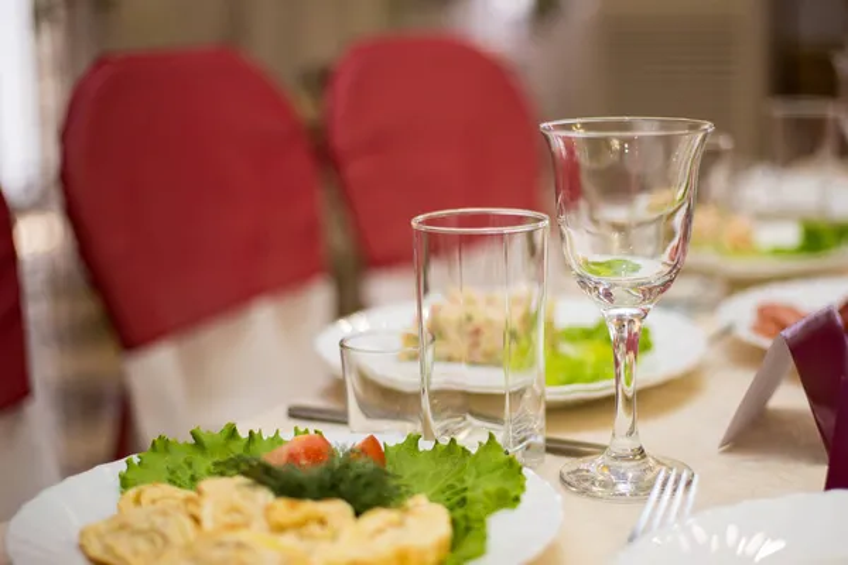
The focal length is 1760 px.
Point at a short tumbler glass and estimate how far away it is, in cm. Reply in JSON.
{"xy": [484, 326], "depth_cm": 88.3}
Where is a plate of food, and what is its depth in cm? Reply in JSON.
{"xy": [563, 348], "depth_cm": 105.7}
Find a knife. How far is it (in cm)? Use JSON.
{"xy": [342, 418], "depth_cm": 95.7}
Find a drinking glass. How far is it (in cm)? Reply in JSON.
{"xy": [623, 259], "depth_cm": 86.0}
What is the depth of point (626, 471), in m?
0.87
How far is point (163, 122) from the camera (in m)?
1.32
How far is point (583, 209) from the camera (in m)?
0.87
